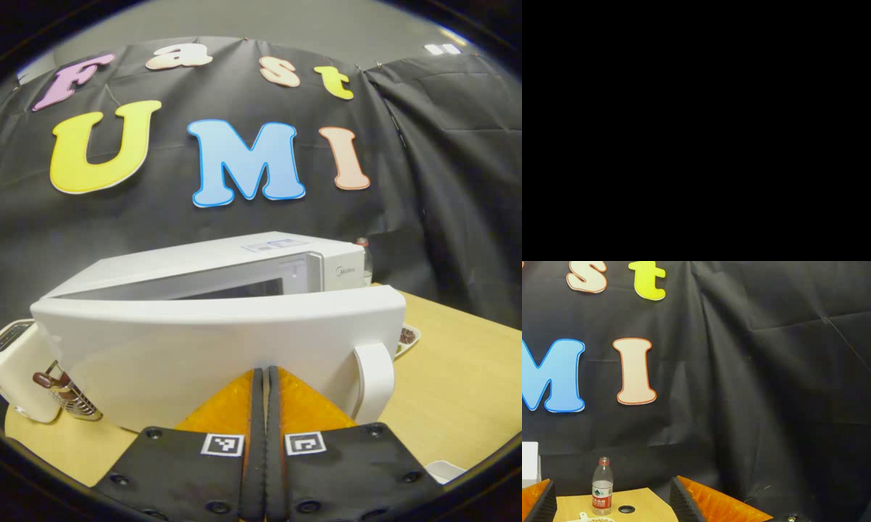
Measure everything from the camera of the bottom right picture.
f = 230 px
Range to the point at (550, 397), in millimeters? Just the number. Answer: 660
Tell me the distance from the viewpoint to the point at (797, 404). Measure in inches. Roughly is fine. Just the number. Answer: 30
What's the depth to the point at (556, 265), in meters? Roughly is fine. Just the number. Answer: 0.68
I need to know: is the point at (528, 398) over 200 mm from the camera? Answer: Yes.
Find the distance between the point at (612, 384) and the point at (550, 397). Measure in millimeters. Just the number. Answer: 246
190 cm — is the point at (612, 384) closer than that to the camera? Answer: Yes.
